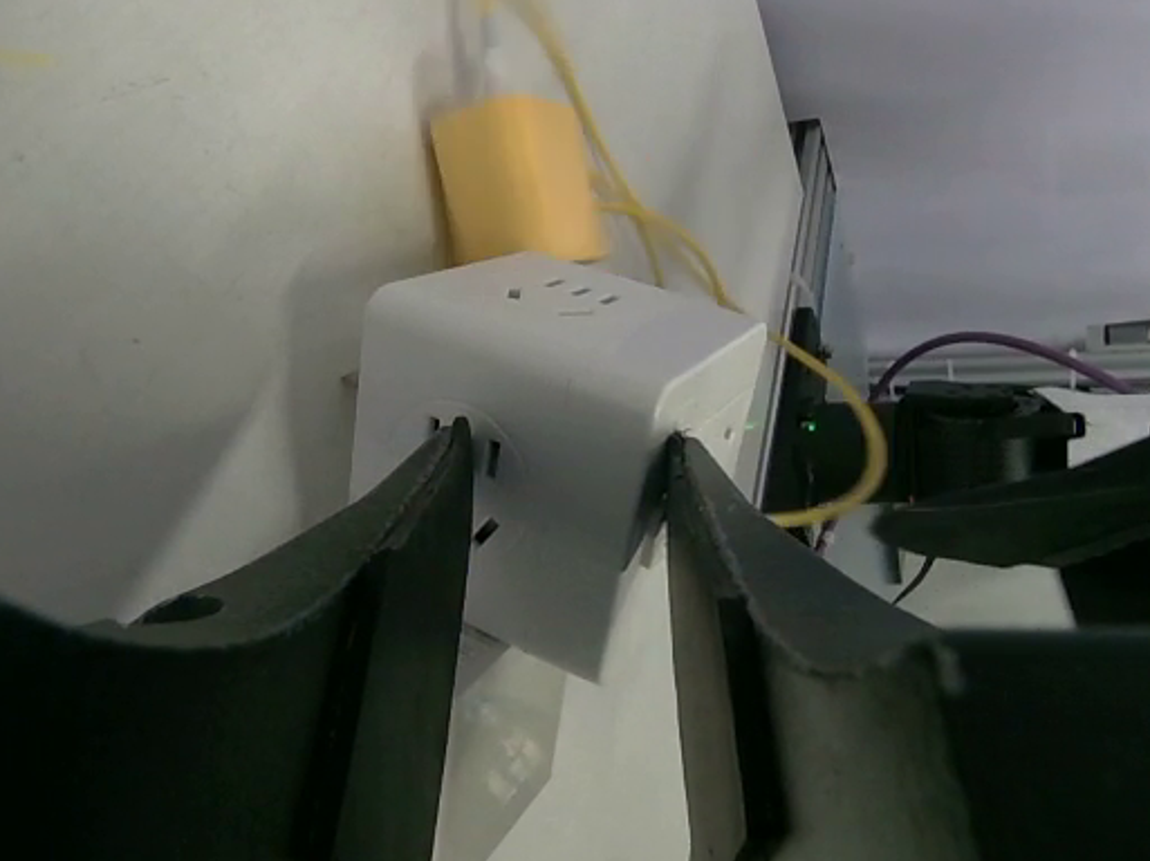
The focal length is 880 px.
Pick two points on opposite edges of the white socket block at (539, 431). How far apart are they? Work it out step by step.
Actual size ≈ 7.4 cm
Opposite edges: (487, 630), (582, 268)
Size in pixels = √((582 - 487)² + (630 - 268)²) = 374 px
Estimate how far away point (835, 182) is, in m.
0.75
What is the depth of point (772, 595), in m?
0.08
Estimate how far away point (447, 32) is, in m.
0.23
